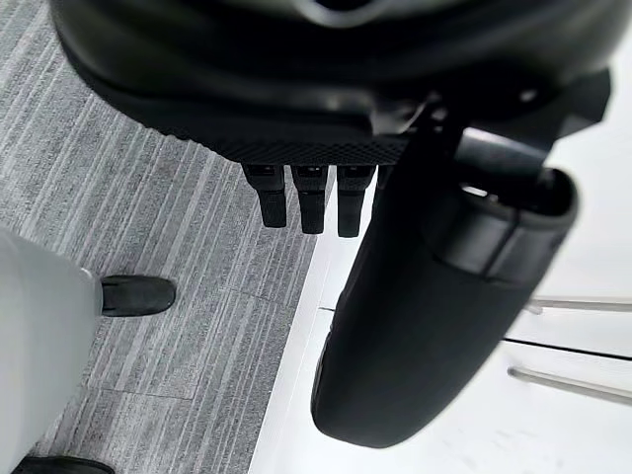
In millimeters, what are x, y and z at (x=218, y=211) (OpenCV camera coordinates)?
(-224, -79, 595)

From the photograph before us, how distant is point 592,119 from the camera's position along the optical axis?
0.172ft

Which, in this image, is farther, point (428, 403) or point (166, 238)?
point (166, 238)

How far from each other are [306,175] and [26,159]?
0.593 m

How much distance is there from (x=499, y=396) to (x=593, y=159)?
23.3 centimetres

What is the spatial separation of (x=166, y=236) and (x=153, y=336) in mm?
182

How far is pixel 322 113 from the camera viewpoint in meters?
0.051

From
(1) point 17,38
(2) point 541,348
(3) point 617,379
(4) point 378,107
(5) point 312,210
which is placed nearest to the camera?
(4) point 378,107

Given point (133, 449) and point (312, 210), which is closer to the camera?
point (312, 210)

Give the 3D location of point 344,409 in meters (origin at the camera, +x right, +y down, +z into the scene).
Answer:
(0.003, 0.038, 0.070)

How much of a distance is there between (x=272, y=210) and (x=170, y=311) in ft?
1.606

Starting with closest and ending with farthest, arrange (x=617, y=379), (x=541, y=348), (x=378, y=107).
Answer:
(x=378, y=107)
(x=617, y=379)
(x=541, y=348)

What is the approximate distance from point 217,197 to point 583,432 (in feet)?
2.005

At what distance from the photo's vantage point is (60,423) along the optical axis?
1.514ft

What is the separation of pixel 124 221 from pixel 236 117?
22.84 inches

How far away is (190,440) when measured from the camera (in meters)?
0.548

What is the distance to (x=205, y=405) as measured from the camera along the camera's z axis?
22.21 inches

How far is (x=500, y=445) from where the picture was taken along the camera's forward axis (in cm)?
25.2

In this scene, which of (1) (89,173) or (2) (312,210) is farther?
(1) (89,173)

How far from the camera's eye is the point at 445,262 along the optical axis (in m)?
0.045

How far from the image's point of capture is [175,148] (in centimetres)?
56.1

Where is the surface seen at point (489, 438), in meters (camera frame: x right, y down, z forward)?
(0.142, 0.167, 0.260)

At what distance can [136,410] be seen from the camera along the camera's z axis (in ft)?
1.681
